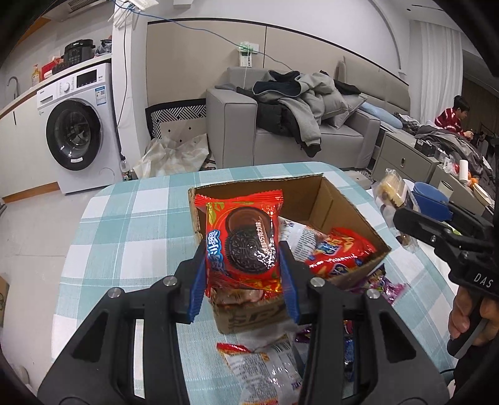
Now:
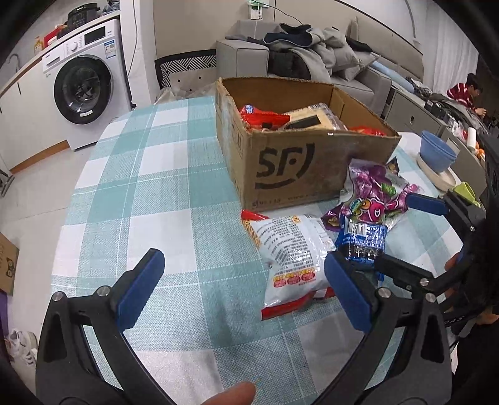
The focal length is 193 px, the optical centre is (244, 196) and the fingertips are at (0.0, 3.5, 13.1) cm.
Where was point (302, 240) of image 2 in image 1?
[268, 380]
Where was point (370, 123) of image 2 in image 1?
[360, 228]
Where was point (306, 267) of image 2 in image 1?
[270, 398]
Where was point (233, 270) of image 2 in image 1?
[213, 382]
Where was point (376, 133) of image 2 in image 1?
[364, 250]
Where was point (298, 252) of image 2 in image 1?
[264, 389]
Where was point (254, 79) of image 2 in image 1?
[231, 185]
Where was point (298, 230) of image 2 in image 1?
[266, 369]
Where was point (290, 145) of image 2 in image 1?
[259, 310]
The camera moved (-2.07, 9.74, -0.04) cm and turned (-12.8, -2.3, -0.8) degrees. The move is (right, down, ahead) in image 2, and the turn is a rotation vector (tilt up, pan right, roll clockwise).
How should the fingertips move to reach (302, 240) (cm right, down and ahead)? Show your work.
Same point in image 1: (268, 380)
Lens distortion: too large to triangulate
Estimated depth ≈ 14.8 cm
Right of the camera ≈ 4.7 cm
Down from the camera ≈ 3.6 cm
From the fingertips = (right, down, depth) - fingertips = (4.7, 3.6, 14.8) - (0.0, 3.5, 13.1) = (4.7, 0.1, 1.7) cm
Would the fingertips close on that exact spot? no
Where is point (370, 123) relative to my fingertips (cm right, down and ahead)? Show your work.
Same point in image 1: (360, 228)
Lens distortion: too large to triangulate
Estimated depth ≈ 21.8 cm
Right of the camera ≈ 18.2 cm
Down from the camera ≈ -10.4 cm
From the fingertips = (right, down, depth) - fingertips = (18.2, -10.4, 21.8) - (0.0, 3.5, 13.1) = (18.2, -13.9, 8.7) cm
Would the fingertips close on that exact spot? no
